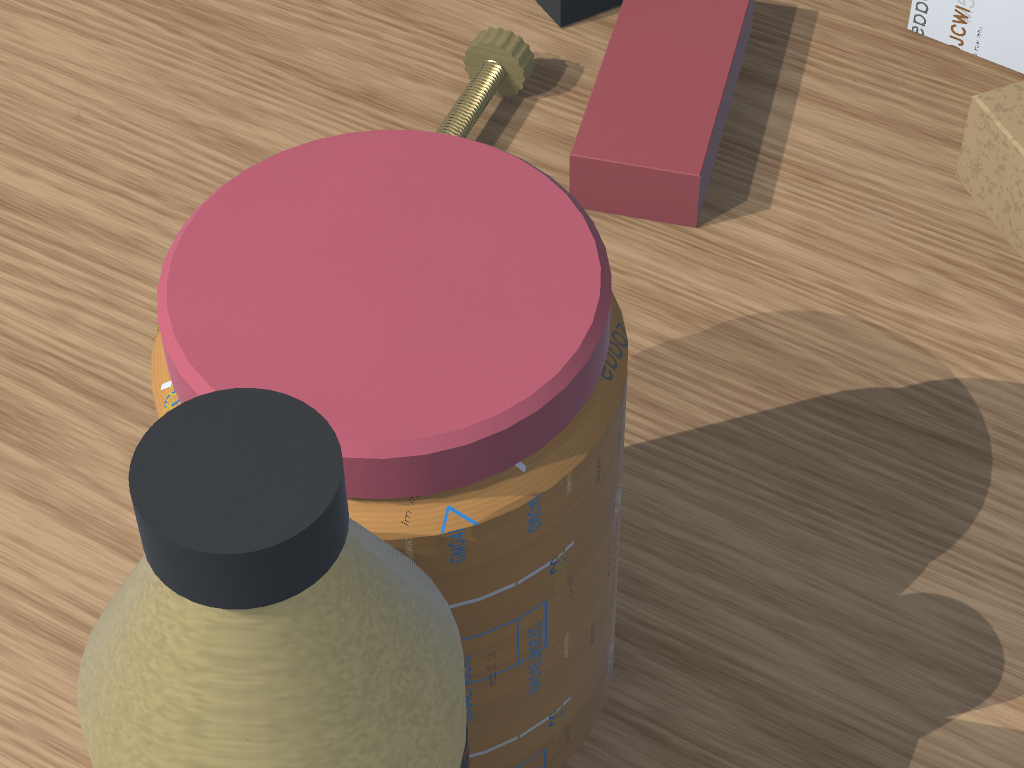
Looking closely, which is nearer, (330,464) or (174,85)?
(330,464)

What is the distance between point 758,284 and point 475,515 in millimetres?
204

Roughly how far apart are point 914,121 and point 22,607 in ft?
0.92

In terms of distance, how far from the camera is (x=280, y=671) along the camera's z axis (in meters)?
0.30

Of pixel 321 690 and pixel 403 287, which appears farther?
pixel 403 287

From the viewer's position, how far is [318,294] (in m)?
0.37

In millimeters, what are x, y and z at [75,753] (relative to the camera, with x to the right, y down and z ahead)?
(-96, 81, 456)

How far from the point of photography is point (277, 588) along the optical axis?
0.951ft

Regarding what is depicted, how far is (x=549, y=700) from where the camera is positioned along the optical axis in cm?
42.1

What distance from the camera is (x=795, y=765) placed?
452mm

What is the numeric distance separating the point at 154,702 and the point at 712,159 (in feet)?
1.00

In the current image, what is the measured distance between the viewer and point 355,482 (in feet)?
1.17

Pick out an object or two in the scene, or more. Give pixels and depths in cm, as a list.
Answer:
- jar [436, 390]: 35.7 cm
- block [660, 108]: 56.5 cm

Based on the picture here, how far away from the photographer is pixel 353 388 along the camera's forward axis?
0.36 meters

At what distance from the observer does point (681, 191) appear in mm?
553

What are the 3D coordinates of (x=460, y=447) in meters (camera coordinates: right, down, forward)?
(-0.009, 0.011, 0.352)

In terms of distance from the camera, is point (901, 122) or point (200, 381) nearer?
point (200, 381)

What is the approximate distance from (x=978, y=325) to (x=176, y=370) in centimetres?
24.9
